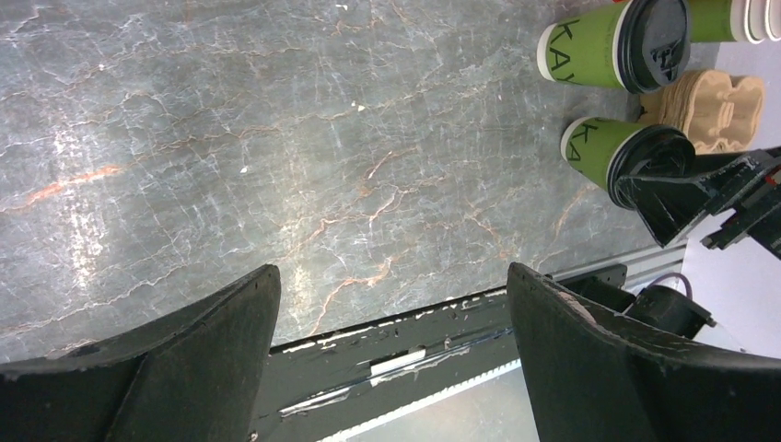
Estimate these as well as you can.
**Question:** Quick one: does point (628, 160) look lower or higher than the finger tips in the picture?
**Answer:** higher

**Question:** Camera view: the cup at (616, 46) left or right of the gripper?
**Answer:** right

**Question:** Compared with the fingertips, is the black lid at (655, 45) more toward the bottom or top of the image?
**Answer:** top

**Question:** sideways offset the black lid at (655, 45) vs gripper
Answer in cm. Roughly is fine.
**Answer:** 23 centimetres right

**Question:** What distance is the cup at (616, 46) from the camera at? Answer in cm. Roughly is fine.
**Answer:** 34 centimetres

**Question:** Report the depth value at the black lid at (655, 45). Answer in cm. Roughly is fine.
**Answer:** 34 centimetres

